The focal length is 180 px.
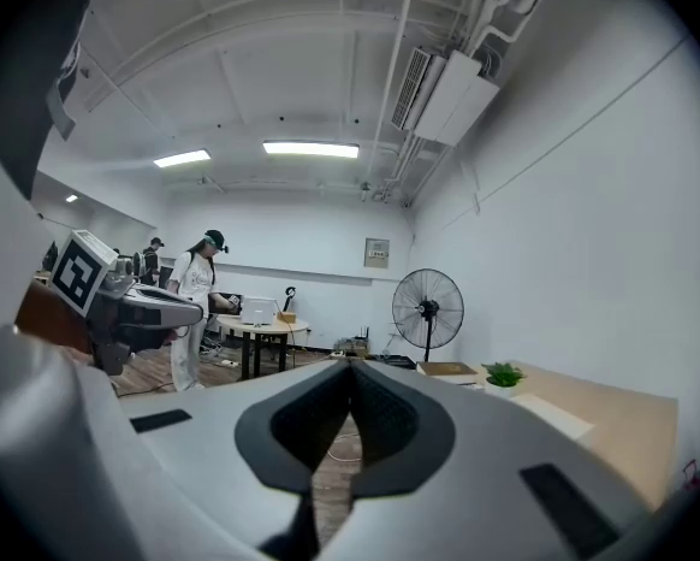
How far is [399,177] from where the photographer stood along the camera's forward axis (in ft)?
8.079

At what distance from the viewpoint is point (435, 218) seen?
7.544 ft

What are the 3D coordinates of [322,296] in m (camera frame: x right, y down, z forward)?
(-0.451, 0.274, 3.011)

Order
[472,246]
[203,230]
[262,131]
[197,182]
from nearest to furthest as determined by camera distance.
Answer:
[472,246], [262,131], [197,182], [203,230]

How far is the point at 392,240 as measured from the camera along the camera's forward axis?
120.86 inches

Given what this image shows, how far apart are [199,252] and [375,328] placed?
2631mm

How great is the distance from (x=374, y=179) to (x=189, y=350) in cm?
323.1

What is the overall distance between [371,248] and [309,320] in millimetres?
1598

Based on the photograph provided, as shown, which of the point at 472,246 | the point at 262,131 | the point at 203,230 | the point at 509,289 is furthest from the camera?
the point at 203,230

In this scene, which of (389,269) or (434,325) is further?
(389,269)

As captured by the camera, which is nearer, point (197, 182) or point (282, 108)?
point (282, 108)

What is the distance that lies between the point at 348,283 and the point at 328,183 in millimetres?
1705

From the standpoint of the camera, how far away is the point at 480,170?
1.393 m

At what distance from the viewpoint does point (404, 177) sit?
2.463 m

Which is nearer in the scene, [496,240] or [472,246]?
[496,240]

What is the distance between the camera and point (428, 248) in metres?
2.459

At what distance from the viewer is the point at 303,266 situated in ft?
9.796

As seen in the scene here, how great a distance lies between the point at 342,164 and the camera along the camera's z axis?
8.269 ft

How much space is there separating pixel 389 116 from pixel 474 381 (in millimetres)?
2575

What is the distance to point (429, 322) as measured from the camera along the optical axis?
162.5cm

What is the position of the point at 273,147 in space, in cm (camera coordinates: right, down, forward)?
(-89.5, -154.6, 173.1)

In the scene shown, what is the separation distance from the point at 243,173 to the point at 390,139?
2.617 m

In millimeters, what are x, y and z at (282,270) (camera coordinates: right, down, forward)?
(-1167, -170, 3009)
